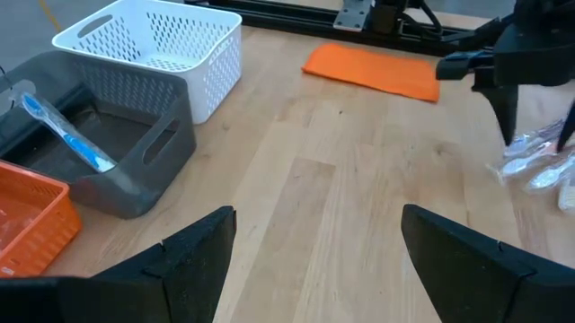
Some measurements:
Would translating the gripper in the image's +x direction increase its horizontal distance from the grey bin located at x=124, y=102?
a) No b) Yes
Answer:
b
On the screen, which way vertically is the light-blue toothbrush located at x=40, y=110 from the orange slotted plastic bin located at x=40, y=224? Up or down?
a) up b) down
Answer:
a
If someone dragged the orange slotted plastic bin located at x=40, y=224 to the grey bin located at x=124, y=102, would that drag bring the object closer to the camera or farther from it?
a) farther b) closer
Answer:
a
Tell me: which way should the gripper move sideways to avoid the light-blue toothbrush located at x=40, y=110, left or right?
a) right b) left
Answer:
a
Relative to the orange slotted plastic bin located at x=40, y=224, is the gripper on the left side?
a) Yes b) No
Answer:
b
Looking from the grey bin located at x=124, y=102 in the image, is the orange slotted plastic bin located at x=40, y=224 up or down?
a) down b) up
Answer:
a
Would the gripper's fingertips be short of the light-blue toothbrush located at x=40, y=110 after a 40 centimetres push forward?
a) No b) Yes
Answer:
a
